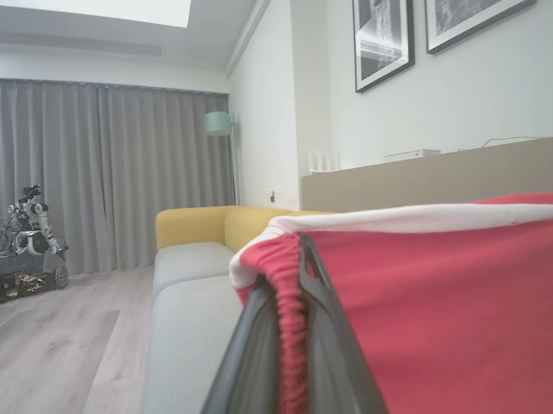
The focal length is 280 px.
Camera distance of the surface at [116, 335]?

approx. 1.64 m

The surface at [271, 184] is how far from the camera?

approx. 2.44 m

Tell me how far into the scene the surface at [238, 19] sits, measured from the camera.

approx. 2.75 m

For the surface at [502, 44] and the surface at [351, 64], whose distance to the camera is larger?

the surface at [351, 64]

How far is the surface at [363, 36] from where the picture was taken?

approx. 1.63 m

